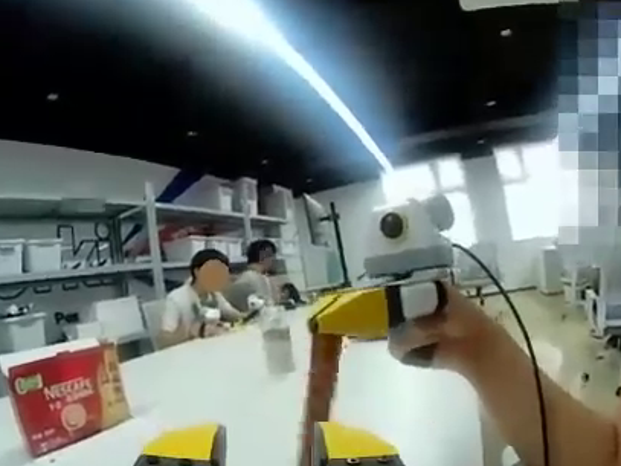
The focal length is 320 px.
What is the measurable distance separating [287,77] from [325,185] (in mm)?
2848

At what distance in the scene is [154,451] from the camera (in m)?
0.07

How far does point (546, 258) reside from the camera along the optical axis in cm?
382.7

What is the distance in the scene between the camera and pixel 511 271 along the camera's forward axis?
4199 mm

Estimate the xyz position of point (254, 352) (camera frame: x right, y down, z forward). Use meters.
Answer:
(-0.188, 0.399, 1.021)

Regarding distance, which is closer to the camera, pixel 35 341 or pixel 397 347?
pixel 397 347

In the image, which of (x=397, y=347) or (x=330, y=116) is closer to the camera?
(x=397, y=347)

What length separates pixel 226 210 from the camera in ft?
11.98

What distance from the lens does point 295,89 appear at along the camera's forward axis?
2.97m

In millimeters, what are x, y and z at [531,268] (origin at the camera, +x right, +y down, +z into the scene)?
(3407, 393, 4063)

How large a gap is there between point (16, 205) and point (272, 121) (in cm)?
272.2

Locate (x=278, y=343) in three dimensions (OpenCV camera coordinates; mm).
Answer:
(-79, 275, 773)

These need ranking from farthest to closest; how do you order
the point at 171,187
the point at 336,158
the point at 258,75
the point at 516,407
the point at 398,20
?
the point at 336,158 > the point at 171,187 > the point at 258,75 > the point at 398,20 > the point at 516,407

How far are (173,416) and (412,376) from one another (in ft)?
1.61

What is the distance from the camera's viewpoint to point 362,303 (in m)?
0.18

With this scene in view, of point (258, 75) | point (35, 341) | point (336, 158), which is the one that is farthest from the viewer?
point (336, 158)

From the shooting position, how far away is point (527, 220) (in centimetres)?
415.3

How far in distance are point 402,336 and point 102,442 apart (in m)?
0.53

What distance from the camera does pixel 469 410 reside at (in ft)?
1.28

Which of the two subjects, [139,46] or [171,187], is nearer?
[139,46]

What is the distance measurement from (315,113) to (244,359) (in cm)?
313.9

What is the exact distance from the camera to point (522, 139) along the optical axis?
4.25m

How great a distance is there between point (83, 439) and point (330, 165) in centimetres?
511.9
